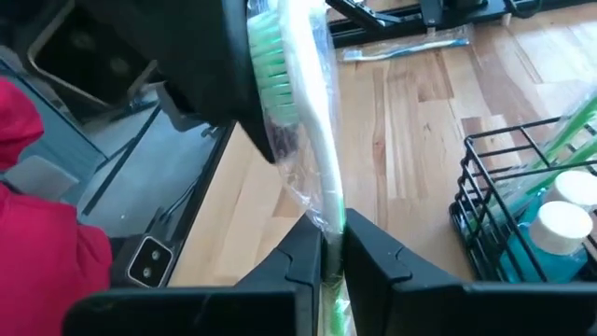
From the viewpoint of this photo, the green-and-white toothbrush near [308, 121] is 8.6 cm away.
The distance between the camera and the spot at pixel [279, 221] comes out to 33.3 cm.
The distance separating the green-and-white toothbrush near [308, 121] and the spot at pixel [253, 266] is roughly 25.1 cm.
